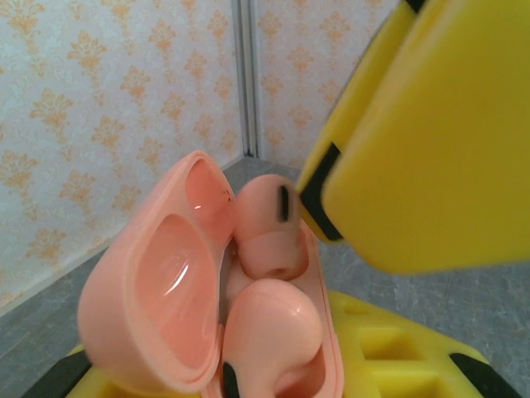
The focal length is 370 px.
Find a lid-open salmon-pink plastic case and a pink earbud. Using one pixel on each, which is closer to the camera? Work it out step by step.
Lid-open salmon-pink plastic case: at (159, 302), depth ≈ 5.2 cm
Pink earbud: at (267, 223), depth ≈ 7.5 cm
Compare the depths: 5.2 < 7.5
Closer to the camera: lid-open salmon-pink plastic case
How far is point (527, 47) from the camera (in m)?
0.033
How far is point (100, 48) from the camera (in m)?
0.536
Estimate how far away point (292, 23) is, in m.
0.718
